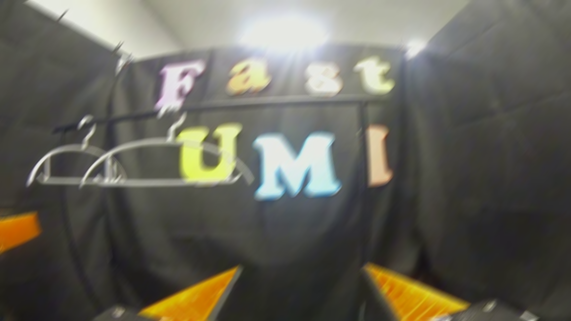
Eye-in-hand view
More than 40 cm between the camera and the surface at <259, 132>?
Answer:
Yes.
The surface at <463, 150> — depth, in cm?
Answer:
Around 73 cm.
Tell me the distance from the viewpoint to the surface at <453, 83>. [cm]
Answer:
77 cm or so.
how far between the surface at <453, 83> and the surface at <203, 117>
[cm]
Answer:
~116 cm
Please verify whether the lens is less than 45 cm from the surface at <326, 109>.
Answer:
No.
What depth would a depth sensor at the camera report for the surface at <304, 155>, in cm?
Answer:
The camera is 102 cm from the surface at <304, 155>.
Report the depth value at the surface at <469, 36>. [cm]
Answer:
Roughly 61 cm from the viewpoint.
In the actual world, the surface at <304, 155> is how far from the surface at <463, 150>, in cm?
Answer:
Close to 66 cm.
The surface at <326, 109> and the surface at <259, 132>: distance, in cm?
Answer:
Best guess: 33 cm.
